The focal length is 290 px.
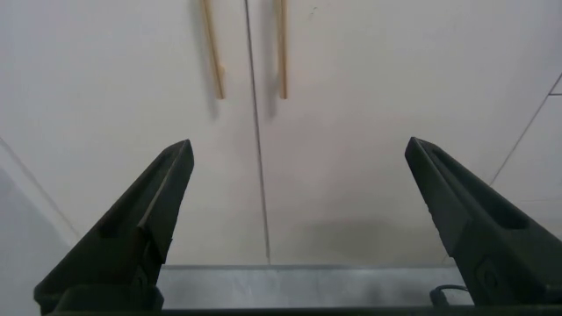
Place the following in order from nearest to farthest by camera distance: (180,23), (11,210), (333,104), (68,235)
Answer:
(180,23) → (333,104) → (11,210) → (68,235)

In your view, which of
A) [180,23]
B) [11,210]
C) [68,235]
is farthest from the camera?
[68,235]

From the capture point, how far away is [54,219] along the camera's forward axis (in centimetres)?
60.4

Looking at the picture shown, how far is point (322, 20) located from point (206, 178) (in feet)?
1.031

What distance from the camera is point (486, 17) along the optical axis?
1.036 ft

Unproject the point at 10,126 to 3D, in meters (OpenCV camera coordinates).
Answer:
(-0.408, -0.051, 0.426)

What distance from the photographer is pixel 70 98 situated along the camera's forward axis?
1.277ft

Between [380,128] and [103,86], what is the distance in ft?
1.276

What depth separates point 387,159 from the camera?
0.465 meters

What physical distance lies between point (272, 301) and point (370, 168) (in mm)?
509

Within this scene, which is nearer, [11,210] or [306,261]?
[11,210]

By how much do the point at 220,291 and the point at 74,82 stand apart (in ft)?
2.141

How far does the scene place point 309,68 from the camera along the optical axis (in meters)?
0.355

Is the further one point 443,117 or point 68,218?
point 68,218

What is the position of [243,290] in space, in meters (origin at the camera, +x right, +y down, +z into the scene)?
(-0.104, 0.367, 0.808)

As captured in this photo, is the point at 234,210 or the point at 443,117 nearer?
the point at 443,117

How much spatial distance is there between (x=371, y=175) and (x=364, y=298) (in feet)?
1.487

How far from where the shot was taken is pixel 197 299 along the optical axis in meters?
0.797

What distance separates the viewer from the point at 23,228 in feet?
1.804

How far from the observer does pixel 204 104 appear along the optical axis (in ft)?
1.294

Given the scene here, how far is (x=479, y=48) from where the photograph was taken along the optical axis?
1.117ft

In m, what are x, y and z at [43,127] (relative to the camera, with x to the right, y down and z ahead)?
(-0.357, -0.050, 0.426)

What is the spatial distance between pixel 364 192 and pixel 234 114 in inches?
10.94
